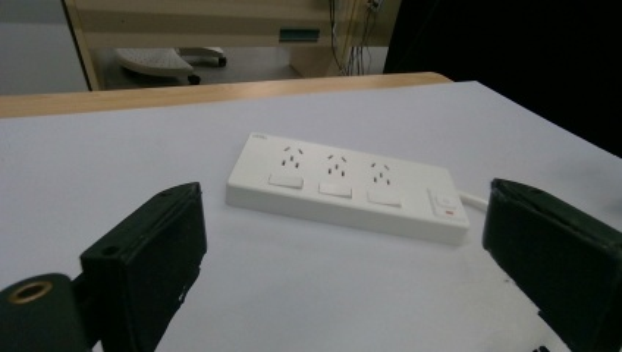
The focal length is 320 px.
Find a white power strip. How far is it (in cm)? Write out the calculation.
Position in the image: (297, 179)
Opposite edges: (235, 167), (463, 209)
Size in the image = sqrt((463 - 235)**2 + (209 - 167)**2) = 232 px
True size ~ 21.0 cm
Distance from the camera = focal length * true size / size in the image = 320 * 21.0 / 232 = 29.0 cm
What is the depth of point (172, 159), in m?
0.32
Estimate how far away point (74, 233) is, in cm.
23.6
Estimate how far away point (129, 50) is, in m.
1.71
